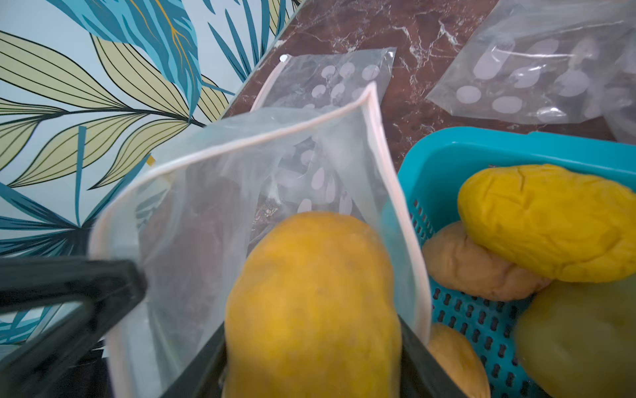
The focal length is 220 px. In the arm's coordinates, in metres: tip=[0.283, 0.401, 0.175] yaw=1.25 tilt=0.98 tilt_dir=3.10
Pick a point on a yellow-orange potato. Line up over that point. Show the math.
Yellow-orange potato: at (310, 293)
Going straight down, the gripper lands at: (313, 323)
Gap right in the image ≈ 0.012 m
Gap up in the image ≈ 0.009 m
Image right, in the arm's axes = (cos(yaw), sin(yaw)) = (cos(1.25), sin(1.25)) = (0.315, 0.949)
Image up, in the arm's axes = (-sin(yaw), cos(yaw)) = (-0.949, 0.315)
Move = gap right × image right + gap up × image up = 0.012 × (0.315, 0.949) + 0.009 × (-0.949, 0.315) = (-0.005, 0.014) m
Target = tip + move = (0.283, 0.401) + (-0.005, 0.014) = (0.278, 0.415) m
Distance to move = √((-0.005)² + 0.014²) = 0.015 m
Lined up to begin with (within 0.02 m)? 0.015 < 0.02, so yes
